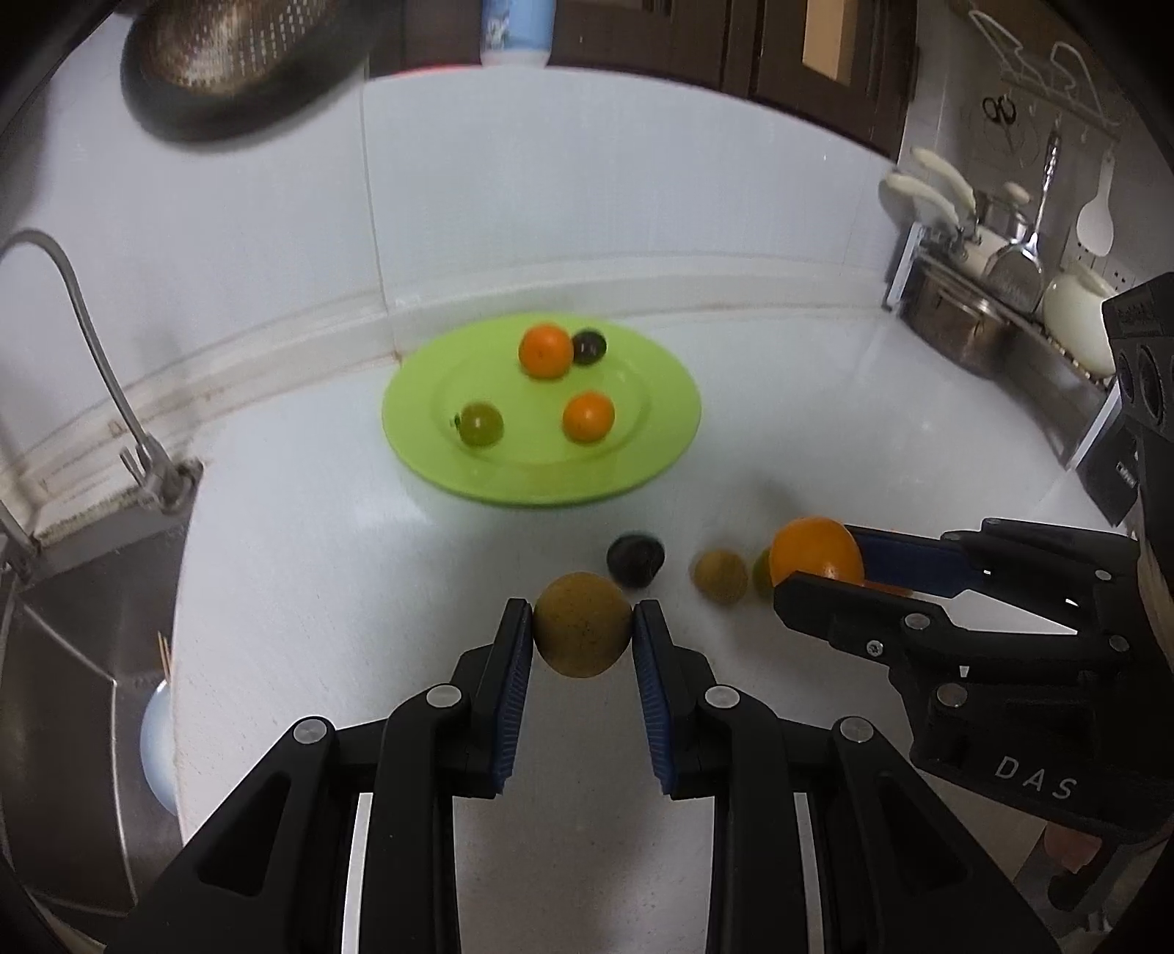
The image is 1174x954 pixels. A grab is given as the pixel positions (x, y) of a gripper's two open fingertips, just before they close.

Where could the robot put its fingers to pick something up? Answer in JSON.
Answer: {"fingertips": [[717, 647], [720, 536]]}

